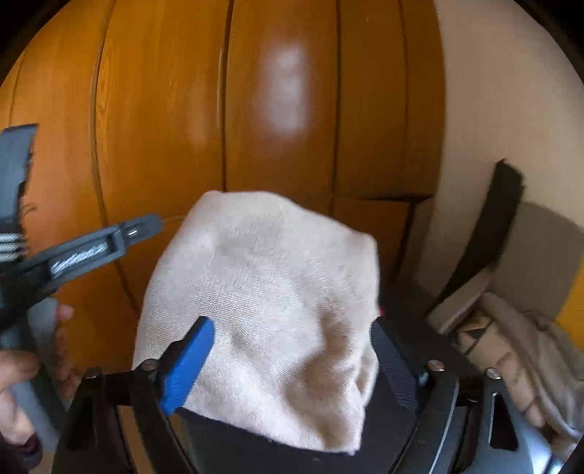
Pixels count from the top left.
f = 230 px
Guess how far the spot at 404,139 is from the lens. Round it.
Approx. 73 cm.
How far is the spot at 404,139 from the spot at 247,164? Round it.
Approx. 64 cm.
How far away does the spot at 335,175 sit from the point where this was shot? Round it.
Approx. 69 cm.
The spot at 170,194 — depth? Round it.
Approx. 50 cm.
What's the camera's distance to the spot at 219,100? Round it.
Approx. 44 cm.
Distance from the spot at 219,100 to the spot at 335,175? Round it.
Approx. 42 cm.
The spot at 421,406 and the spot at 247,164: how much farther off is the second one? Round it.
Approx. 50 cm.
